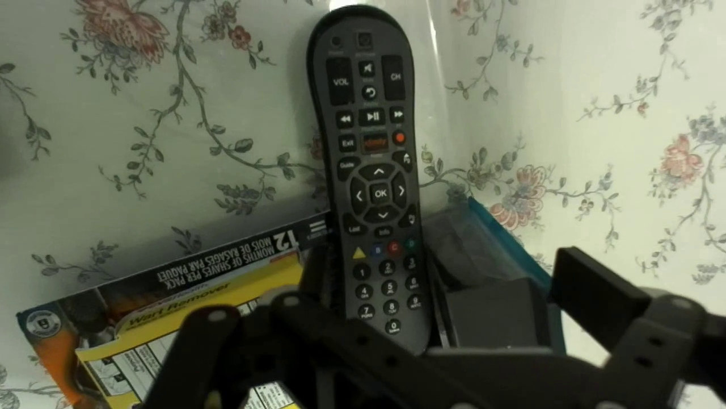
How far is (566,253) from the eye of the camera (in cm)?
15.0

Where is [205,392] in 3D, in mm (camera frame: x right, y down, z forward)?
(-32, 37, 82)

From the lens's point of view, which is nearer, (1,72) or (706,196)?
(1,72)

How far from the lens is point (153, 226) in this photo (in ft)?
0.721

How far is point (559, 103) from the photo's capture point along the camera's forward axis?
248 mm

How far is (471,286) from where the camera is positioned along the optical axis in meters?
0.194

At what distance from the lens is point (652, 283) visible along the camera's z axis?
305 mm

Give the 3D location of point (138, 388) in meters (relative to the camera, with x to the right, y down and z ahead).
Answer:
(-0.107, 0.085, 0.195)

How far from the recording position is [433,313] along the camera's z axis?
0.225m

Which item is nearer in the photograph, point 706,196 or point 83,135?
point 83,135

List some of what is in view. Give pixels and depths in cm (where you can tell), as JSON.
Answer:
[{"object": "black remote", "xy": [377, 171], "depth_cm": 20.5}, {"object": "dark box", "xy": [493, 315], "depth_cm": 18.9}, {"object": "yellow box", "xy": [188, 307]}, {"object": "long dark shaver pack", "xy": [232, 255], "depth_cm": 20.2}]

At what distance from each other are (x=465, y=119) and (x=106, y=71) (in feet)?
0.602

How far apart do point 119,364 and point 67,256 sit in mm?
69

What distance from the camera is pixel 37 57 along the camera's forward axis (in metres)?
0.185

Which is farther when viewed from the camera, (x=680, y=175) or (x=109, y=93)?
(x=680, y=175)

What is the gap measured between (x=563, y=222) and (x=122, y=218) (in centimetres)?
26.3

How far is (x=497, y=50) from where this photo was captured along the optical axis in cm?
23.0

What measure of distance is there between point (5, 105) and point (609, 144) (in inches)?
12.83
